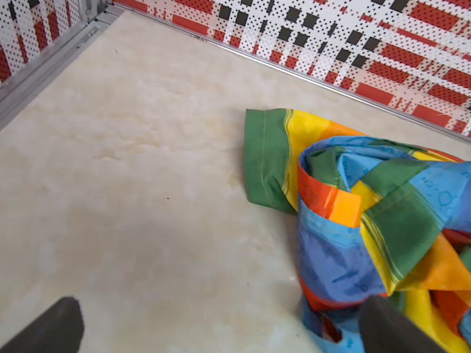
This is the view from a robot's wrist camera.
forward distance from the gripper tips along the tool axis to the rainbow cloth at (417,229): 122 mm
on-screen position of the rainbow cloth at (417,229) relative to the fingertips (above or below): above
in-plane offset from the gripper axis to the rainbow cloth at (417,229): 165 mm right, 75 mm down
